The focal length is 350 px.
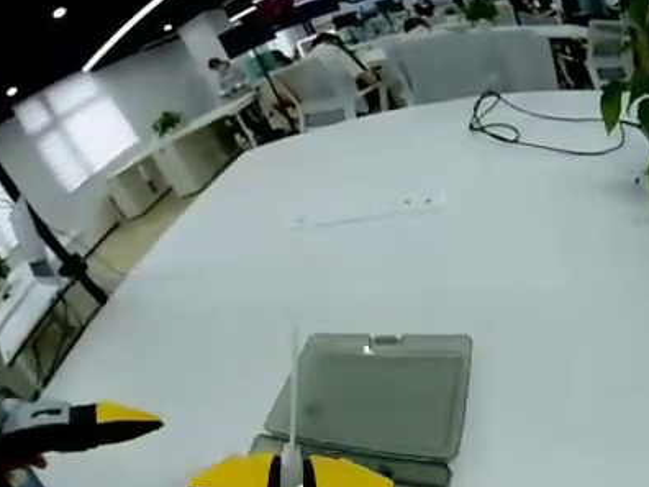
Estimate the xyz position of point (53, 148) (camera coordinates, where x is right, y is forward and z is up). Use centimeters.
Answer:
(-380.1, 376.2, 158.3)

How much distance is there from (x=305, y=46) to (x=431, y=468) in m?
2.723

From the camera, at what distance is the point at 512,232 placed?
0.406 metres

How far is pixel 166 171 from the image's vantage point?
3754 mm

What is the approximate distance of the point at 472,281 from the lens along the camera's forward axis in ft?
1.200

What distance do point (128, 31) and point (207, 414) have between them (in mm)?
6281

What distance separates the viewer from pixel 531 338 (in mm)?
279

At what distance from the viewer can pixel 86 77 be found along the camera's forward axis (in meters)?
4.151

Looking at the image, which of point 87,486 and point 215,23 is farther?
point 215,23

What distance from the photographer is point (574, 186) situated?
43.1 centimetres

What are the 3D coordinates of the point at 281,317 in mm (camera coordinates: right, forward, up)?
(-56, 437, -95)

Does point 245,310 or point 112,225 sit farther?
point 112,225

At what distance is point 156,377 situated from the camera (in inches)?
16.83

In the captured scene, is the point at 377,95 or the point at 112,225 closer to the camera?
the point at 377,95

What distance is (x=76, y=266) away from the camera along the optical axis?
80.5 centimetres

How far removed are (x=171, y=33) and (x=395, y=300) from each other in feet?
22.387

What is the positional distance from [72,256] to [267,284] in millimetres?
700

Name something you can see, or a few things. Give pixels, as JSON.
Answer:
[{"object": "divider", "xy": [290, 466]}]
